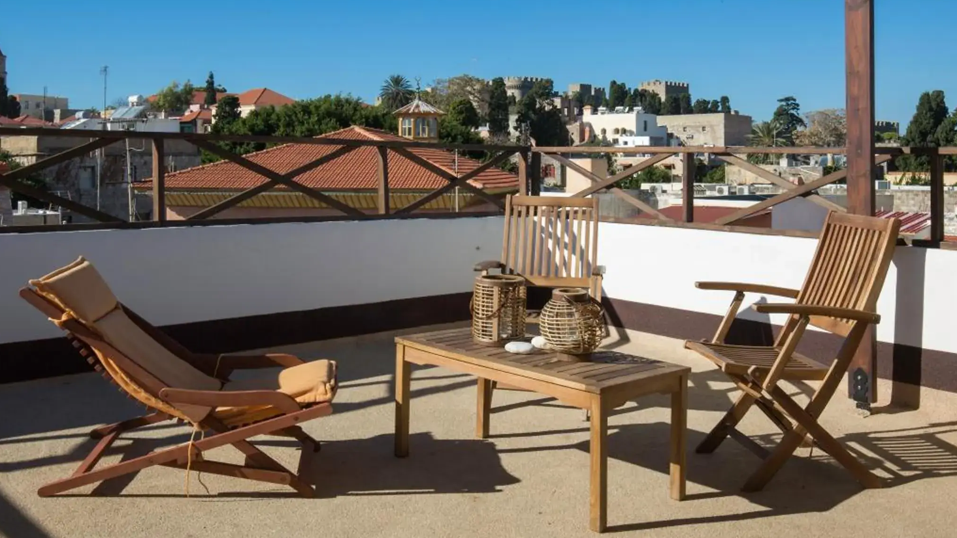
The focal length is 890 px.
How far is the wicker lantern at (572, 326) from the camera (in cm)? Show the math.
Endpoints: (572, 287), (572, 355)
Real span ≈ 25.1 cm
Span in the image = 355 - 287 = 68 px
Distance = focal length * real span / span in the image = 890 * 25.1 / 68 = 328.5 cm
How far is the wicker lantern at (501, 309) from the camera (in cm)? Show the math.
Endpoints: (498, 272), (498, 345)
Real span ≈ 28.8 cm
Span in the image = 345 - 272 = 73 px
Distance = focal length * real span / span in the image = 890 * 28.8 / 73 = 351.1 cm
